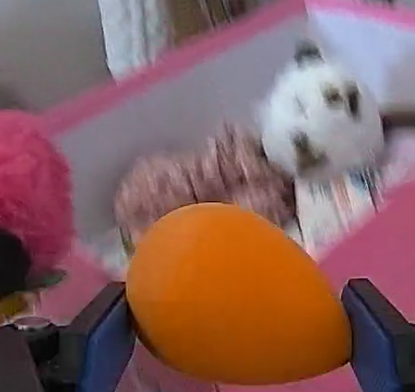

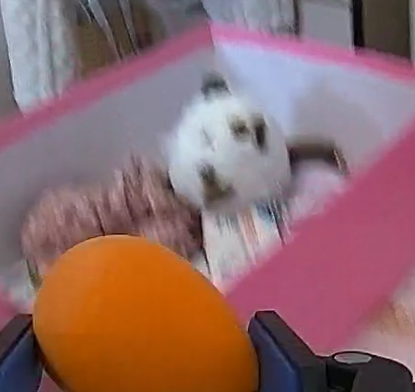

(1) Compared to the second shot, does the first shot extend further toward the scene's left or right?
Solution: Left.
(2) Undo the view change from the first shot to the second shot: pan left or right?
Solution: Left.
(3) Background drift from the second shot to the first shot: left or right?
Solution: Right.
